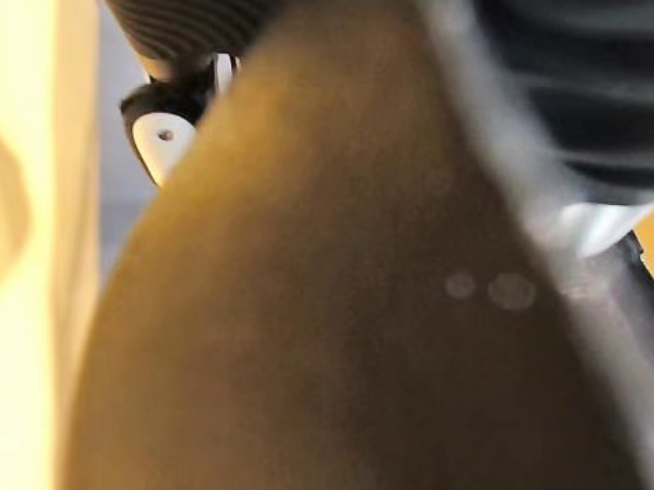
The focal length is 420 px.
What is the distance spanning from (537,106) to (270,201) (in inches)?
1.58

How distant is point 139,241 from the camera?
7.7cm

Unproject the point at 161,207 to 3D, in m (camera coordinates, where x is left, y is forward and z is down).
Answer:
(0.031, 0.076, -0.007)

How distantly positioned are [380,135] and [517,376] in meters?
0.036

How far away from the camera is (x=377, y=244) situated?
56mm

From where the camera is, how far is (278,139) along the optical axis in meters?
0.065

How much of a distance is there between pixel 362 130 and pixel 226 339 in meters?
0.037

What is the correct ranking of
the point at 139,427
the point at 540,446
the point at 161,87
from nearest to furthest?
the point at 540,446, the point at 139,427, the point at 161,87

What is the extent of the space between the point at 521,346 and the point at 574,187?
34mm

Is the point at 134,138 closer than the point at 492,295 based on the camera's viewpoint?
No

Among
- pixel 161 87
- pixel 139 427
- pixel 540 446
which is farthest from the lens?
pixel 161 87

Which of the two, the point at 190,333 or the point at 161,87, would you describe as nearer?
the point at 190,333

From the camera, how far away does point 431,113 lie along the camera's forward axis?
0.060 metres

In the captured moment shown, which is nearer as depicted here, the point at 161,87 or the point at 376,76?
the point at 376,76

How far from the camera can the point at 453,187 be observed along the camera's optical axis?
0.180 ft

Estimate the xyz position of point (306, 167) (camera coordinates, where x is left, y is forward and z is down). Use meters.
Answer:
(0.003, 0.062, -0.012)

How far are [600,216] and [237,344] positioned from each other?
0.058 meters

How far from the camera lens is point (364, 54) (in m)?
0.063

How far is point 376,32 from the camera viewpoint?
6.2 centimetres

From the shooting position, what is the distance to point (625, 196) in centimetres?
6.0

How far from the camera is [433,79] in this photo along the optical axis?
0.198 ft

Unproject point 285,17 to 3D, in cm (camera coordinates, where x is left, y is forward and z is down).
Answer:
(0.7, 6.7, -3.6)
